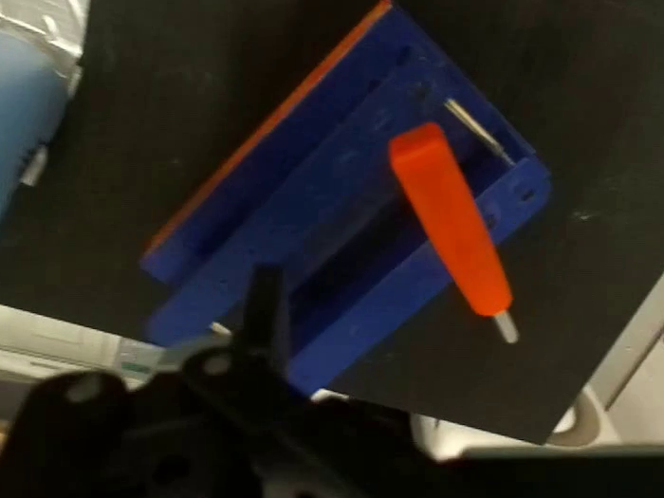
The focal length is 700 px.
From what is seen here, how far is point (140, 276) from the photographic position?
1.467ft

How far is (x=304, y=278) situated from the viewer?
0.381m

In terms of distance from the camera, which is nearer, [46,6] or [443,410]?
[46,6]

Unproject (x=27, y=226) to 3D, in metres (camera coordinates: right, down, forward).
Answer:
(-0.182, -0.013, 0.429)

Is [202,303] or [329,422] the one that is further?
[202,303]

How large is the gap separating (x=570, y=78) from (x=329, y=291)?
0.189 metres

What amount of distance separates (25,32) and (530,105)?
0.281 metres

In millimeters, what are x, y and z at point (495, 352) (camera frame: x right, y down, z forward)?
(117, 74, 490)

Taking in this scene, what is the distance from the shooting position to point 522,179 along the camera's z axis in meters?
0.347

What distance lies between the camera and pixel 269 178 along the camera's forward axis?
35.5 cm

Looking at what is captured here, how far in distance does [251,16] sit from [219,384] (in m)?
0.309

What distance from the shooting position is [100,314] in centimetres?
46.0

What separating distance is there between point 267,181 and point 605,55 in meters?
0.210

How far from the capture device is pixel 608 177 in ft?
1.417

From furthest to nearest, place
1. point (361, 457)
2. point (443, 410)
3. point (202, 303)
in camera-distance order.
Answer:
point (443, 410)
point (202, 303)
point (361, 457)

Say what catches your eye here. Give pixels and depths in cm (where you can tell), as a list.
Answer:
- thin metal rod [478,131]
- dark blue rack [317,206]: 35.0 cm
- short metal stub [507,327]

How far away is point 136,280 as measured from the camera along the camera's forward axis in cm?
44.8

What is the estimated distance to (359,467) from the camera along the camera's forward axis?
0.271 ft
